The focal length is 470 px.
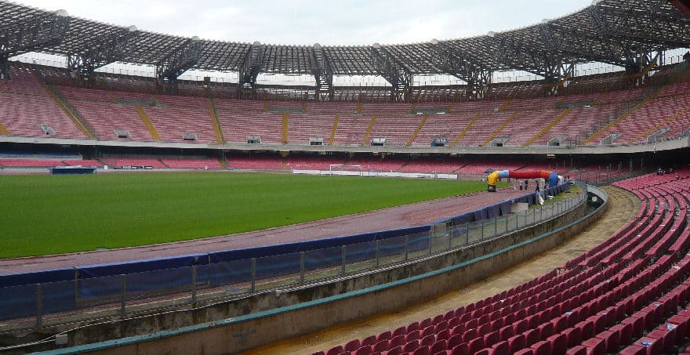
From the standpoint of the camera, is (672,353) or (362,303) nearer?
(672,353)

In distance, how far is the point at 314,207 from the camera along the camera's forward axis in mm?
27484

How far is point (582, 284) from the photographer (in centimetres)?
1094

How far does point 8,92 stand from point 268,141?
110 ft

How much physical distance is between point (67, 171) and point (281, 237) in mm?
38375

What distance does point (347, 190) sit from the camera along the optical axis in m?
38.6

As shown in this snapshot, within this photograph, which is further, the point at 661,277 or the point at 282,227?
the point at 282,227

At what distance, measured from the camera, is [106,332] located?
9.10 m

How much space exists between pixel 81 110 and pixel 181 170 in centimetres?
1769

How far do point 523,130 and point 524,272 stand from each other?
4969 centimetres

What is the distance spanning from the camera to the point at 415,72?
78938 mm

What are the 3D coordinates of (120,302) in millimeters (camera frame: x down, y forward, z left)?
(2497, 9406, 4471)

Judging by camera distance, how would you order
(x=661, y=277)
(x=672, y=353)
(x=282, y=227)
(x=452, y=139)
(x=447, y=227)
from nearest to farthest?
(x=672, y=353) < (x=661, y=277) < (x=447, y=227) < (x=282, y=227) < (x=452, y=139)

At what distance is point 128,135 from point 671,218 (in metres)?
61.5

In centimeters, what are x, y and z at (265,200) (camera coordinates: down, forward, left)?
(146, 3031, 510)

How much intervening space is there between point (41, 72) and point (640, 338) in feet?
260

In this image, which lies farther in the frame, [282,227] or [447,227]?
[282,227]

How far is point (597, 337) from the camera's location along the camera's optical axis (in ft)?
24.3

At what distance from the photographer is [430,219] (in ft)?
77.2

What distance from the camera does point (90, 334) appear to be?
899cm

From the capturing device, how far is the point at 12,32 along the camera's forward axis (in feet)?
180

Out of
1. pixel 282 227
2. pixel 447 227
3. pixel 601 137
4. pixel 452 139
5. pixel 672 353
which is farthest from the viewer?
pixel 452 139

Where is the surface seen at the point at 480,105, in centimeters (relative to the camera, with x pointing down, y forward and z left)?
(-1141, 7475, -2139)
